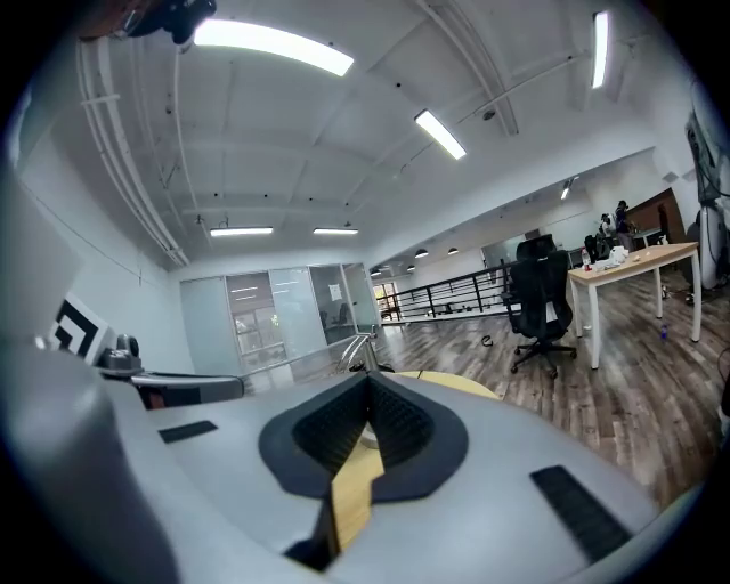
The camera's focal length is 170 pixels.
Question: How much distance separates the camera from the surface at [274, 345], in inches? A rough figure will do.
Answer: ~153 inches

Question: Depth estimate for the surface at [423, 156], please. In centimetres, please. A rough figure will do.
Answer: ~303 centimetres

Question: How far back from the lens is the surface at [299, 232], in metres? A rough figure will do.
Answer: ~4.81 metres

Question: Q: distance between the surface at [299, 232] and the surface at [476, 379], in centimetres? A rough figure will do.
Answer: ~524 centimetres

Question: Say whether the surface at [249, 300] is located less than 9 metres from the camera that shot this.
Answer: yes

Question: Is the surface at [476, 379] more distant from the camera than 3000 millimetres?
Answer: no

